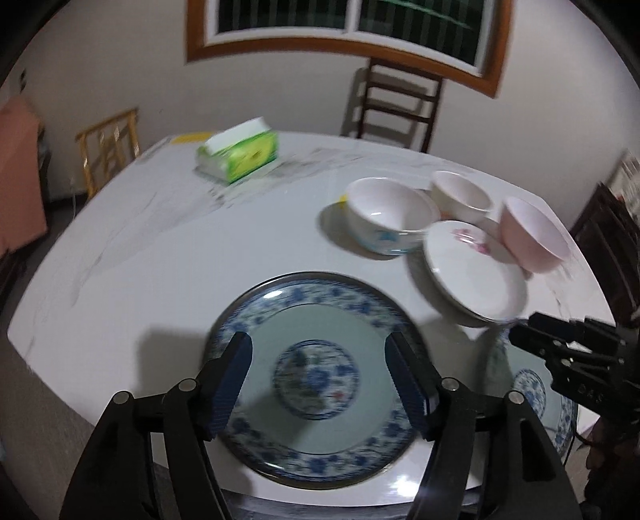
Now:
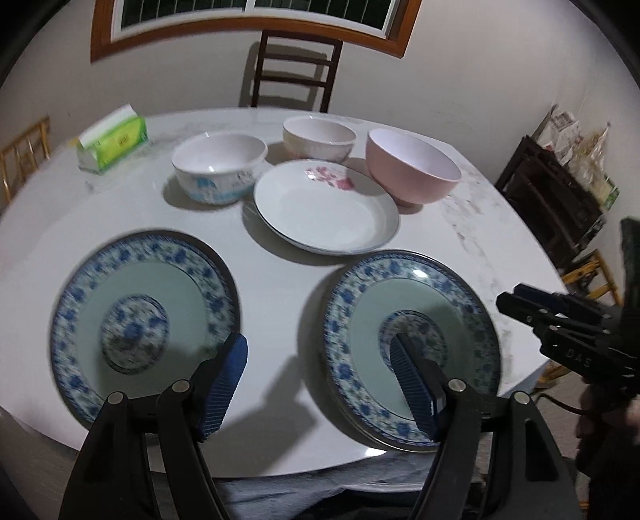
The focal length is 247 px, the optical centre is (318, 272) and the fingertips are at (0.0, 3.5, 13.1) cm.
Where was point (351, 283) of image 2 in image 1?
[498, 346]
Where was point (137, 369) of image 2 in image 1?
[323, 415]
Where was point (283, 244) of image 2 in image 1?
[446, 304]
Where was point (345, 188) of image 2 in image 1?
[483, 252]
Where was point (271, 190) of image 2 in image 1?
[435, 250]
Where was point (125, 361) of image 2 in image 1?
[308, 406]
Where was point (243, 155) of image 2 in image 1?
[407, 208]
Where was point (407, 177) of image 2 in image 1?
[534, 251]
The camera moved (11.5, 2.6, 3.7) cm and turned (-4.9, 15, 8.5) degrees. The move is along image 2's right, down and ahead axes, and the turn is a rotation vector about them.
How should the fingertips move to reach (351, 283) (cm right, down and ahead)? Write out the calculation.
Same point in image 1: (498, 346)
Lens distortion: too large to triangulate
Depth ≈ 22.1 cm
Right of the camera = (x - centre x) * depth / focal length = (351 - 318) * 22.1 / 247 = 3.0 cm
Down from the camera = (y - centre y) * depth / focal length = (283 - 272) * 22.1 / 247 = 1.0 cm
From the fingertips = (right, down, depth) - fingertips = (3.0, 1.0, 22.1) - (0.0, 3.5, 13.1) = (3.0, -2.5, 9.0) cm
Between the fingers? no
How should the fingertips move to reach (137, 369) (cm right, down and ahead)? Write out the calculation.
Same point in image 1: (323, 415)
Lens distortion: too large to triangulate
Depth ≈ 14.2 cm
Right of the camera ≈ -14.0 cm
Down from the camera ≈ 7.6 cm
From the fingertips = (right, down, depth) - fingertips = (-14.0, 7.6, 14.2) - (0.0, 3.5, 13.1) = (-14.0, 4.1, 1.1) cm
Between the fingers? no
